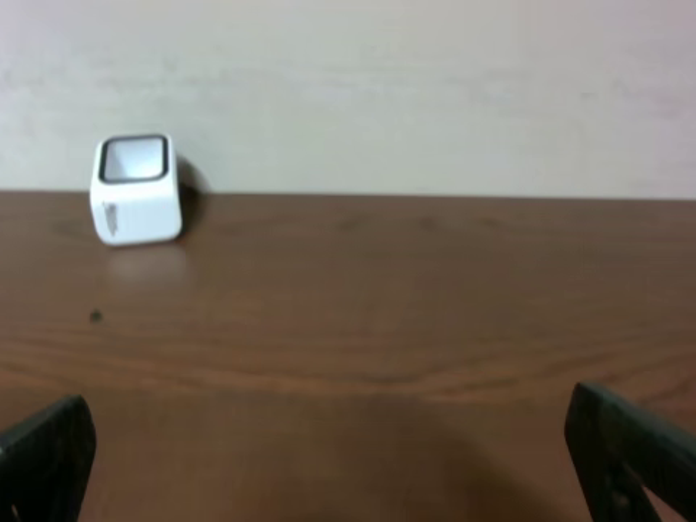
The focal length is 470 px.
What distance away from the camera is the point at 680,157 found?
56.6 centimetres

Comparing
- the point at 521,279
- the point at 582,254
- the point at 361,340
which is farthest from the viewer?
the point at 582,254

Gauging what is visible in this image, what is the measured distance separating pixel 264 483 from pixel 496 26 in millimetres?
481

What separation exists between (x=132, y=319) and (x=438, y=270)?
0.278 meters

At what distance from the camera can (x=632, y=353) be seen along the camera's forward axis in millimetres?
363

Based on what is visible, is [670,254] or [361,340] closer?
[361,340]

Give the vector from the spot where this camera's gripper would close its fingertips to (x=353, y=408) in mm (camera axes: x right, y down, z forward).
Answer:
(9, 62, 215)

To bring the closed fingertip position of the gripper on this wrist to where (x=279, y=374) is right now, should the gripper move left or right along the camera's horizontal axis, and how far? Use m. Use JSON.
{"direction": "left", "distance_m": 0.044}

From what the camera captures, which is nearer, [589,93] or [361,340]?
[361,340]

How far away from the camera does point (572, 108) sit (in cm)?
53.7

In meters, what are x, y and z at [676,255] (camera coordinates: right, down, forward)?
(0.328, -0.005, 0.487)

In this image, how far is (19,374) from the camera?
12.72 inches

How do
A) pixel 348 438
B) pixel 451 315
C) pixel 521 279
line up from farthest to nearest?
pixel 521 279, pixel 451 315, pixel 348 438

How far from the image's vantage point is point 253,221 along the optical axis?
0.535m

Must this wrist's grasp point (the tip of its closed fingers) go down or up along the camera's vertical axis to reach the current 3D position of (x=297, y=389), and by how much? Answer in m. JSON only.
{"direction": "down", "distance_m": 0.054}

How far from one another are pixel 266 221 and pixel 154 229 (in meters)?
0.123

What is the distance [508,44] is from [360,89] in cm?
16.2

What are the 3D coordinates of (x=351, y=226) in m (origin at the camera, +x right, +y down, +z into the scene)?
(0.003, -0.038, 0.528)

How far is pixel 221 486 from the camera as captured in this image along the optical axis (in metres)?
0.259

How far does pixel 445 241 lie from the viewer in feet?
1.650

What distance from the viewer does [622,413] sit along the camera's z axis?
0.265ft

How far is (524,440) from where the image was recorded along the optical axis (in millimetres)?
292

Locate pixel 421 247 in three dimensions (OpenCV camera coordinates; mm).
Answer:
(75, -14, 493)

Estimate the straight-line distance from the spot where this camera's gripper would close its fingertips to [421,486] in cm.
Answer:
19.8

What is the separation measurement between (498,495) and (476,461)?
0.022 metres

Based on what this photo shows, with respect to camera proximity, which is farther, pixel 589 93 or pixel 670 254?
pixel 589 93

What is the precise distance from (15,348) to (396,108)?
44.0 centimetres
